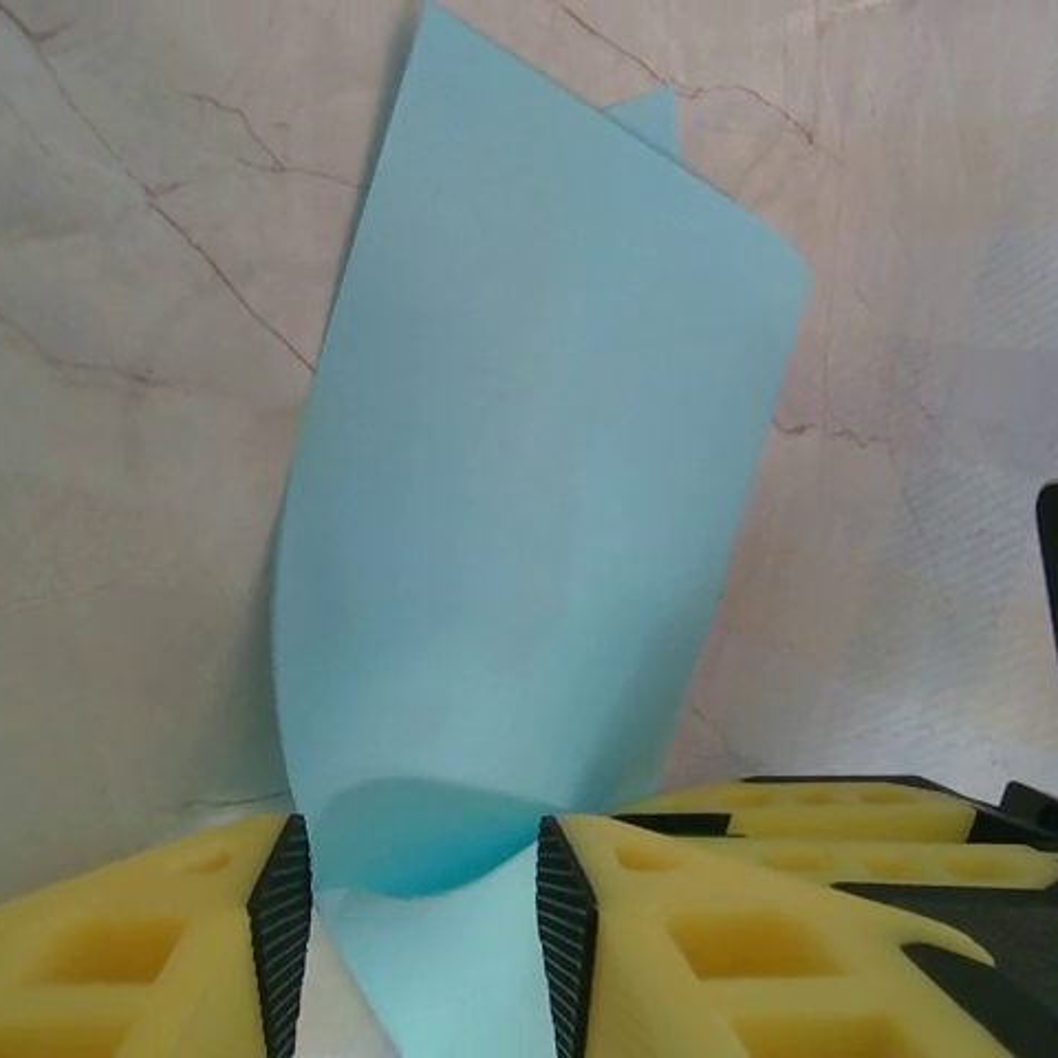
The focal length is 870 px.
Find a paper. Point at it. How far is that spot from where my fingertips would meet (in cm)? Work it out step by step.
Where the fingertips would meet: pixel (422, 859), depth ≈ 9.3 cm
Paper: pixel (563, 336), depth ≈ 12.0 cm
Forward = object depth − fingertip depth = 12.0 − 9.3 = 2.7 cm
Right of the fingertips ≈ 2.0 cm
Down from the fingertips ≈ -6.2 cm
Total distance = √(forward² + right² + down²) = √(2.7² + 2.0² + (-6.2)²) = 7.1 cm
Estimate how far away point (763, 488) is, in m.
0.169
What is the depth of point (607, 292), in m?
0.124
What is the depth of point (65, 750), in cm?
8.7
